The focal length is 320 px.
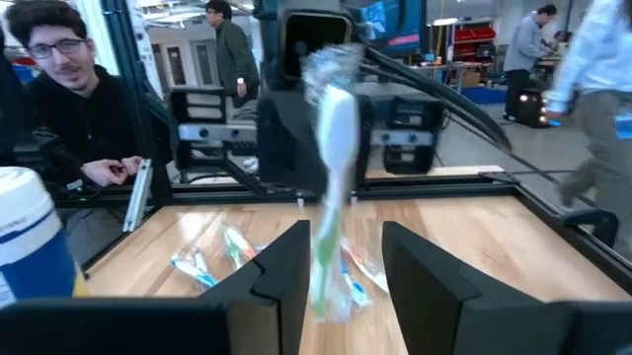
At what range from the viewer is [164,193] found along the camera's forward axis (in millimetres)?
691

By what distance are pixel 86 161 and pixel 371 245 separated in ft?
2.24

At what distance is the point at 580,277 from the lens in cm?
39.7

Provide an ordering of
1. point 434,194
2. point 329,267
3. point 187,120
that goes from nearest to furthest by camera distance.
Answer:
point 329,267
point 187,120
point 434,194

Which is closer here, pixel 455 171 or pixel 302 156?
pixel 302 156

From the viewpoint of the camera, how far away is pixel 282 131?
0.639 feet

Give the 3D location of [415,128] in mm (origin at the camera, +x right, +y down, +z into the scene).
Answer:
(70, -35, 228)

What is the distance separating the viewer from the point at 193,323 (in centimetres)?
3.6

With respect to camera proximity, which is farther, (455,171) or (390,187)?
(455,171)

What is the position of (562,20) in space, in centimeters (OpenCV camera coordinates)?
(335.9, -216.1, 434.5)

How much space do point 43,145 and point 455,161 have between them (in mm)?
3224

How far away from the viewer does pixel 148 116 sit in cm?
62.9

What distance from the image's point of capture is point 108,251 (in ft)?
1.74

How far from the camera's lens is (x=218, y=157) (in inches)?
8.72

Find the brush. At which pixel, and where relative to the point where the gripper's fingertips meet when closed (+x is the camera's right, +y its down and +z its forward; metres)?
(331, 169), offset (-0.004, -0.022, 0.025)

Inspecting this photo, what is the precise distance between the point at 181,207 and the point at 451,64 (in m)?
5.63

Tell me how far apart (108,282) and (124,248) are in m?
0.09

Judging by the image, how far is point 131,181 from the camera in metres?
0.77
